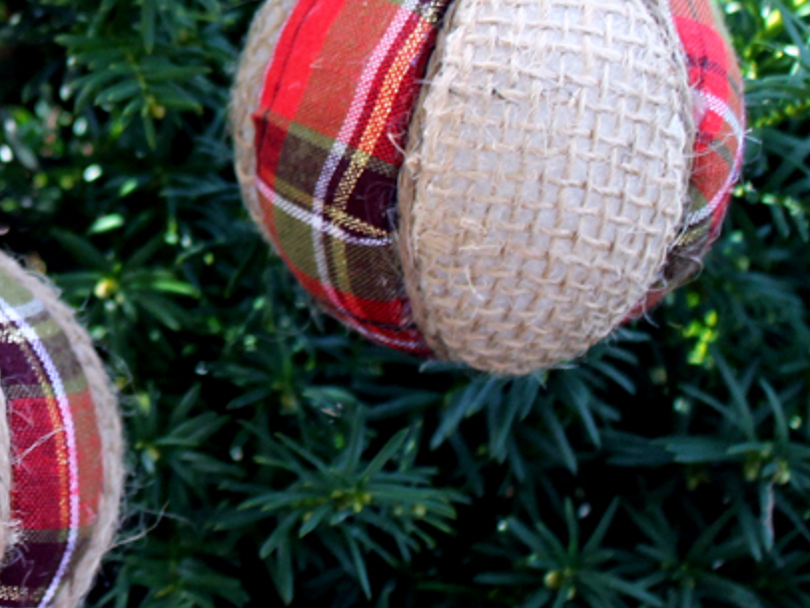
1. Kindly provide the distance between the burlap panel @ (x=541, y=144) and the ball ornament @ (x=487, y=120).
0.3 inches.
